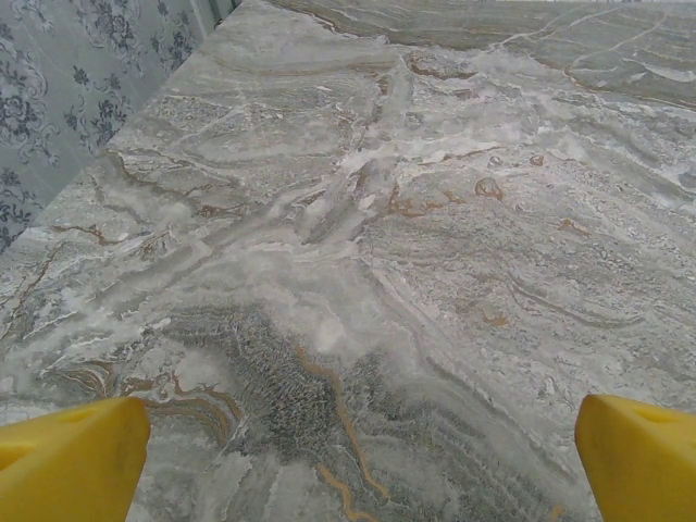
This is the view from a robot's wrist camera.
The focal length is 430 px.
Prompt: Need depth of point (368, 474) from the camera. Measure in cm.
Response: It's 13.8 centimetres away.

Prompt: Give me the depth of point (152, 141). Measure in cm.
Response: Its depth is about 26.6 centimetres.

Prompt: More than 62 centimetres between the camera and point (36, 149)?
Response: Nope

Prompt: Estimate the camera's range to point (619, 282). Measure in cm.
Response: That's 17.3 centimetres.

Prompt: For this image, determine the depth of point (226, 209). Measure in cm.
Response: Around 22.2 centimetres.

